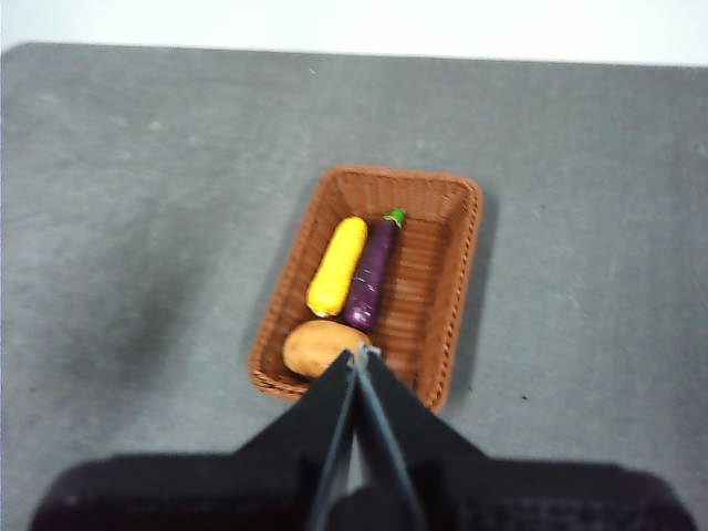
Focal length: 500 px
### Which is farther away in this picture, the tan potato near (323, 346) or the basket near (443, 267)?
the basket

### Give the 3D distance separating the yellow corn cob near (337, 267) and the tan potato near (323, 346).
96 mm

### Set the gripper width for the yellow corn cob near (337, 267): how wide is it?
39 mm

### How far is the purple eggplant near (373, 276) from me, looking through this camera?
528 mm

